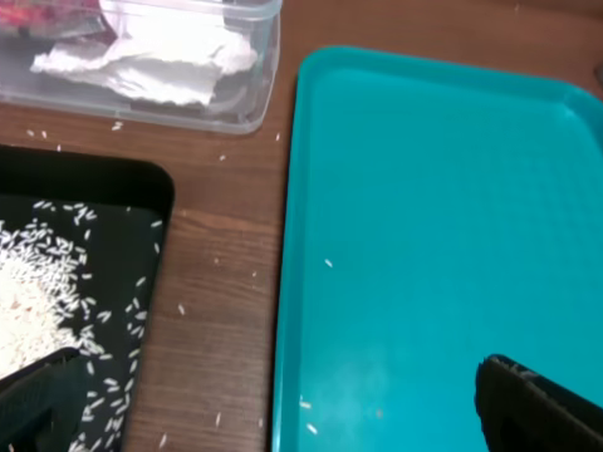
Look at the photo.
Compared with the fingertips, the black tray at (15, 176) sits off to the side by 174 mm left.
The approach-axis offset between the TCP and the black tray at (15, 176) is 178 mm.
